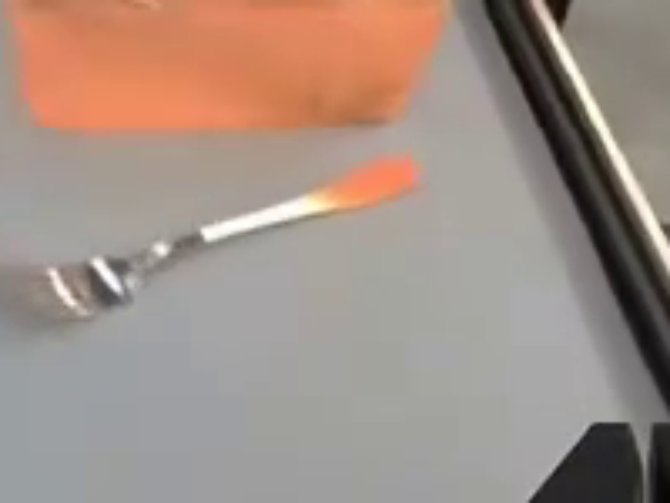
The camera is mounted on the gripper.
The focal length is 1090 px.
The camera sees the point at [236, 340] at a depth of 0.425 m.
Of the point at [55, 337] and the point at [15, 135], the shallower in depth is the point at [55, 337].
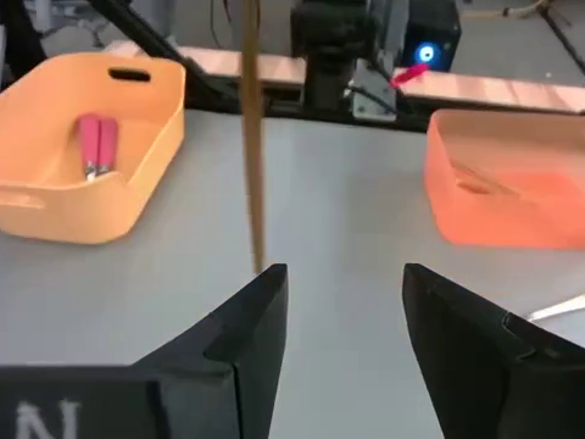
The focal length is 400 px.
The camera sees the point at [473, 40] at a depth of 2.718 m.
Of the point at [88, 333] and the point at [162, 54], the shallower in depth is the point at [88, 333].
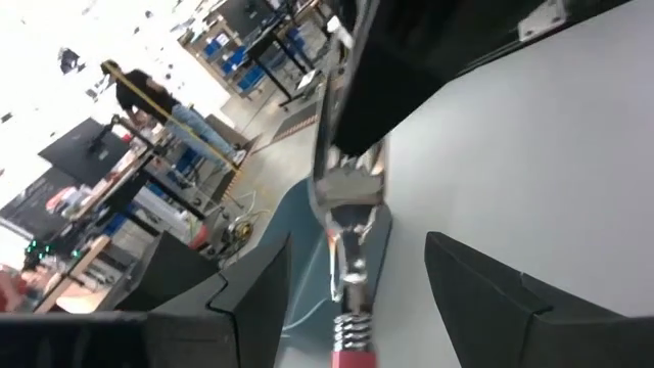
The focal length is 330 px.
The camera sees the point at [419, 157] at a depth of 0.434 m.
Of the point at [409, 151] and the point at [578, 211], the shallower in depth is the point at [578, 211].
